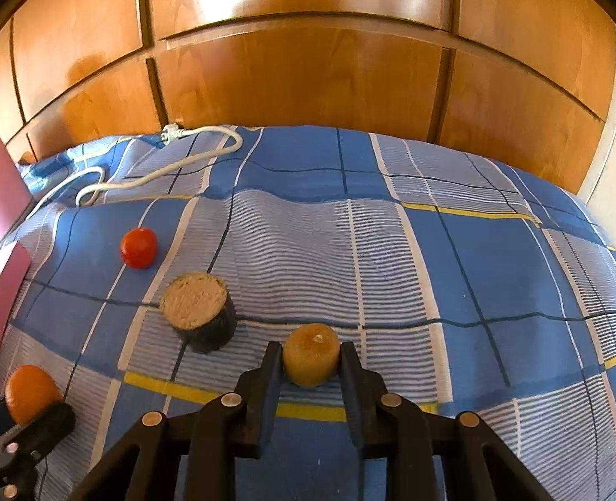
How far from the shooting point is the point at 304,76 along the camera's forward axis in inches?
10.98

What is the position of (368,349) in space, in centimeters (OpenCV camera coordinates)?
(3.0, 4.8, 12.0)

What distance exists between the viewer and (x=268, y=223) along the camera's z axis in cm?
18.3

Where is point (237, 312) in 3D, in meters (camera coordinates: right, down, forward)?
(-0.038, 0.033, 0.137)

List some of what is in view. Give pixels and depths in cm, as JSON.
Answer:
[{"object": "soft bedspread", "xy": [445, 259], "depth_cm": 16.1}, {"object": "tan carrot chunk", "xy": [312, 360], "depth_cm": 9.9}, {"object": "dark-skinned slice", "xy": [198, 317], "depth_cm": 10.8}]

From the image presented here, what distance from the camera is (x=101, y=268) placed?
160 mm

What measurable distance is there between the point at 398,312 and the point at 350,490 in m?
0.093

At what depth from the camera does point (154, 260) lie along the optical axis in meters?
0.165

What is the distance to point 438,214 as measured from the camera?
0.195 meters

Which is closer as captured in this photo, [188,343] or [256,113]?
[188,343]

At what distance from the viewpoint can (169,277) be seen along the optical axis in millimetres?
155

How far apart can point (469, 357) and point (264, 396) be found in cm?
10.6

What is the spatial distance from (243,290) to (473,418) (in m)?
0.129

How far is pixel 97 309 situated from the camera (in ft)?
0.444

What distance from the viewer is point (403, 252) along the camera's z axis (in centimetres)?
16.5

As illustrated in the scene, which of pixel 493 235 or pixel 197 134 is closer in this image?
pixel 493 235

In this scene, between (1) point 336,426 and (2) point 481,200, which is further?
(2) point 481,200

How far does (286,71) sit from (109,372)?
0.347 meters
